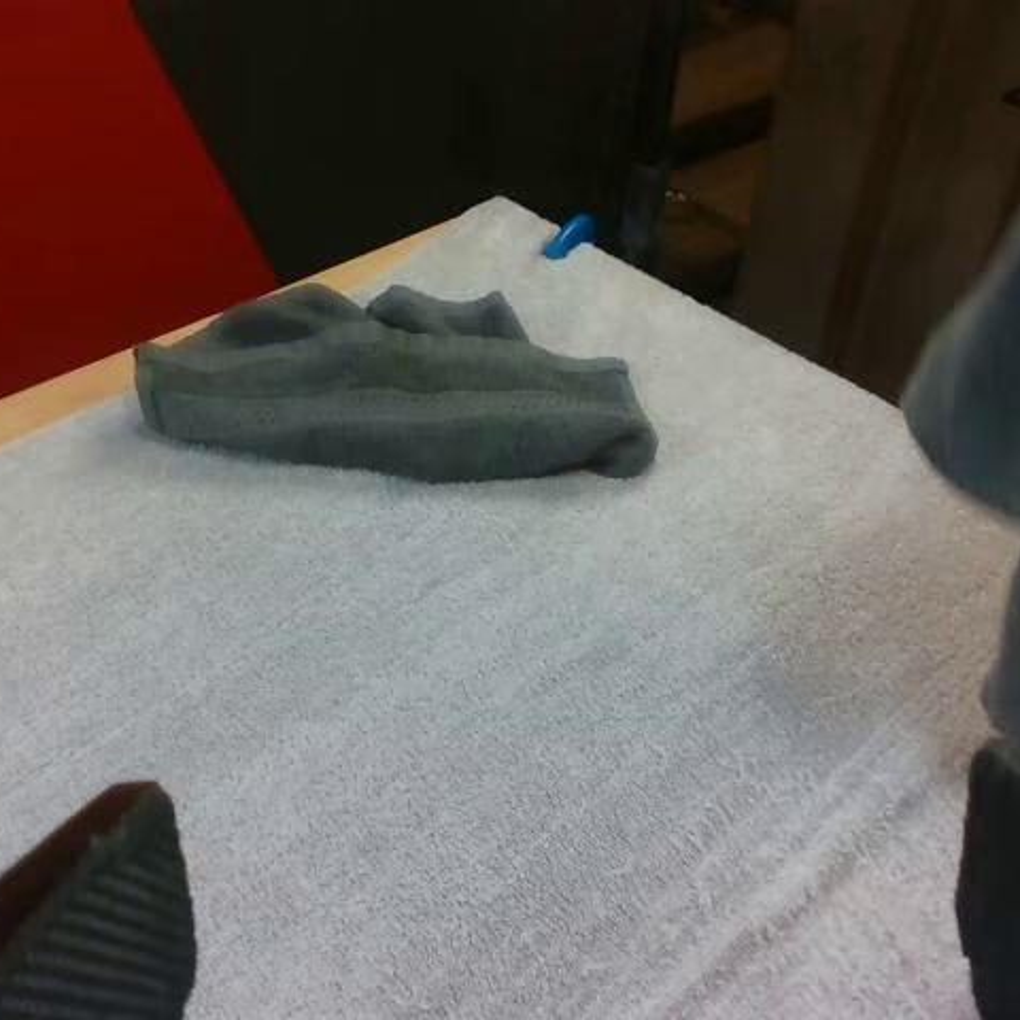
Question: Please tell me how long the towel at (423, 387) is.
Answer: Roughly 10.5 inches

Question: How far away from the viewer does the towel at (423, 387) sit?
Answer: Roughly 27.0 inches

